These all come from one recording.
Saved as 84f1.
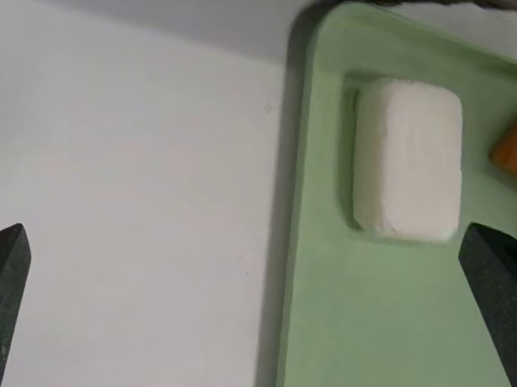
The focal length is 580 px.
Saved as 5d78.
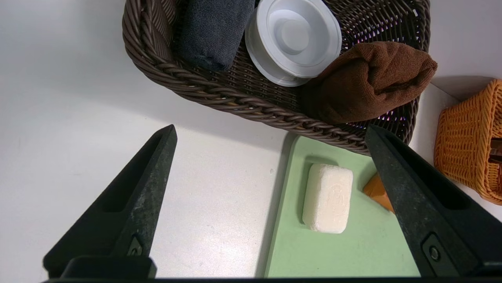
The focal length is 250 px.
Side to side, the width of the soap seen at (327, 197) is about 61 mm.
